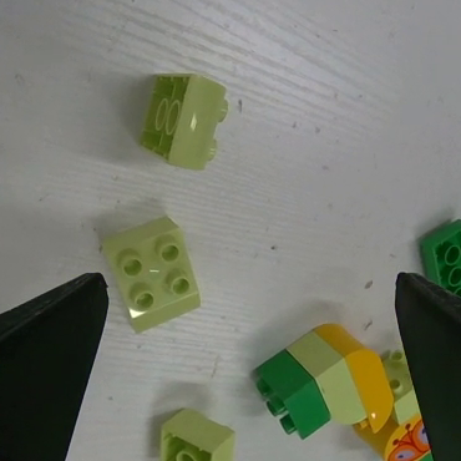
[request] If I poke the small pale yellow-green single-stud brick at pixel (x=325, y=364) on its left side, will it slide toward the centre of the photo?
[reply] no
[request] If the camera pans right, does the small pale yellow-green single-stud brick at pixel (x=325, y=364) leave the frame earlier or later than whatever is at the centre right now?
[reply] later
